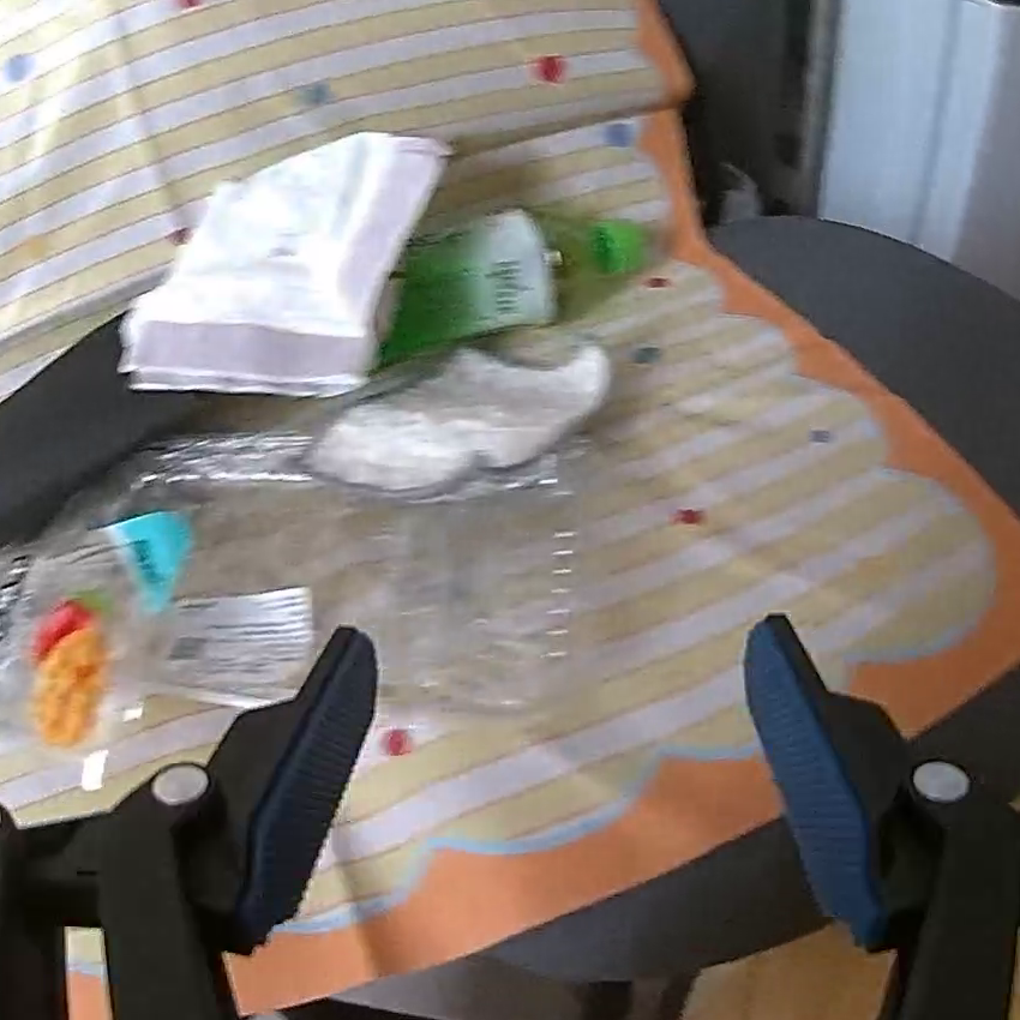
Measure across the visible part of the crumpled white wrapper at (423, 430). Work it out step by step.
Physical size ≈ 13.6 cm
Edge pixels: (313, 468), (611, 367)
Apparent size = √((611 − 313)² + (468 − 367)²) = 315 px
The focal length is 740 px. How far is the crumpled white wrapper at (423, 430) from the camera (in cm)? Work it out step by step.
Depth = focal length × physical size / apparent size = 740 × 13.6 / 315 = 31.9 cm
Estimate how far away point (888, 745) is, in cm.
8.3
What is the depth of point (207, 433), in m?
0.316
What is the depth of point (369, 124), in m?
0.341
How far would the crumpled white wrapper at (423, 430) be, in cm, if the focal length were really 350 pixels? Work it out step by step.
Depth = focal length × physical size / apparent size = 350 × 13.6 / 315 = 15.1 cm
